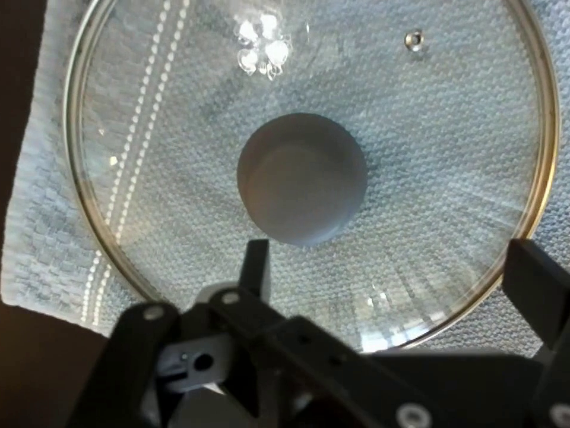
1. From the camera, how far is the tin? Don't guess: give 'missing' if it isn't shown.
missing
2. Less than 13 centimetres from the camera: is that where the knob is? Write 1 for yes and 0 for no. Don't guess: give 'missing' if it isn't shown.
0
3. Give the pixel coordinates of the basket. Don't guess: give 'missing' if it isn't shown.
missing
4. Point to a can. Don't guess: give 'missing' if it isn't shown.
missing
